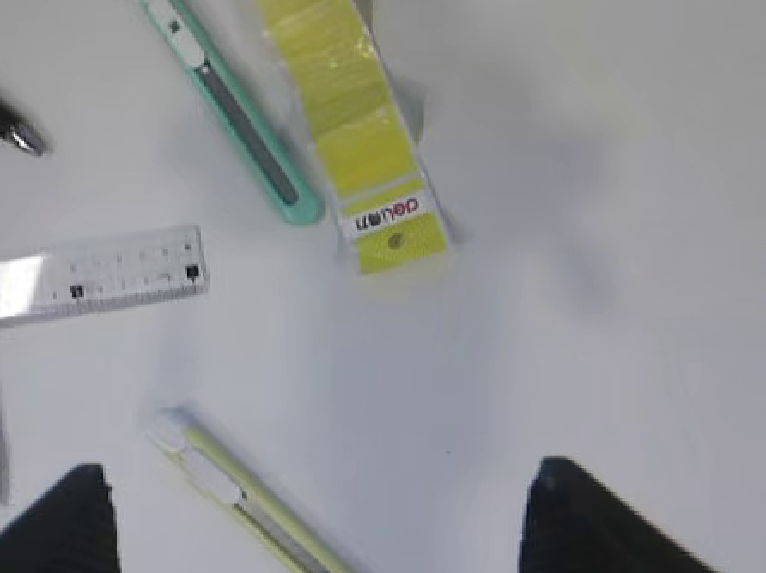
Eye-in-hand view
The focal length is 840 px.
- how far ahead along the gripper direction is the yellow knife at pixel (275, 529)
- 0.167 metres
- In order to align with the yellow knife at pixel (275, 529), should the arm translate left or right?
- left
